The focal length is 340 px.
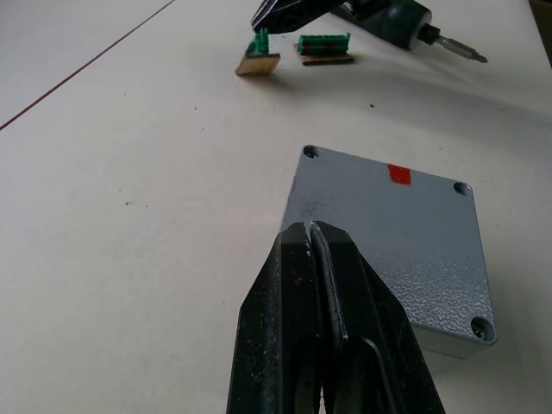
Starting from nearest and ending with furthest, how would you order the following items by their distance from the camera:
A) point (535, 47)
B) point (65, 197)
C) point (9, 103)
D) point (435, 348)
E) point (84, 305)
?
point (435, 348) < point (84, 305) < point (65, 197) < point (9, 103) < point (535, 47)

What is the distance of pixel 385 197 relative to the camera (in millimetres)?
140

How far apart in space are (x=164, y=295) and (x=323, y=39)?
243 mm

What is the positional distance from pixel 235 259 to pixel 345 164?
7.3 centimetres

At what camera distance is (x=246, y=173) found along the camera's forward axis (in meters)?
0.209

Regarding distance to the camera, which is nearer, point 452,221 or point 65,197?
point 452,221

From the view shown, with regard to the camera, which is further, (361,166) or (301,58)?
(301,58)

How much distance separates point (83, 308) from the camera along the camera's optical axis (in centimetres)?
14.8

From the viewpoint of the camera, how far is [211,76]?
0.863ft

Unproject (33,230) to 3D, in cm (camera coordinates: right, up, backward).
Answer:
(-12.1, -1.2, -16.7)

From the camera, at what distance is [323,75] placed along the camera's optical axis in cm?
28.3

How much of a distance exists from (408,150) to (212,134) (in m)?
0.136

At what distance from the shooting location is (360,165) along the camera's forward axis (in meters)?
0.150

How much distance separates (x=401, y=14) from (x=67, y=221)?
12.29 inches

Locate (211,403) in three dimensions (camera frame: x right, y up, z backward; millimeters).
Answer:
(-26, -79, -134)

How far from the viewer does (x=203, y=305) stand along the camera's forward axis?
6.21 inches

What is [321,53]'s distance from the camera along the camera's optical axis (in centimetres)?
29.4

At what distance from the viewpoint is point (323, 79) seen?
0.915 ft

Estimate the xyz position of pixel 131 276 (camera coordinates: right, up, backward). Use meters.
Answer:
(-0.069, -0.034, -0.161)

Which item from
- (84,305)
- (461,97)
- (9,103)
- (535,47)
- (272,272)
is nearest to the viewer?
(272,272)

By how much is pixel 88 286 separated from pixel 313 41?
24.9 centimetres

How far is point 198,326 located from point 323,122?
0.163m

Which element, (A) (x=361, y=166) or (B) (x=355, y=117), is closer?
(A) (x=361, y=166)
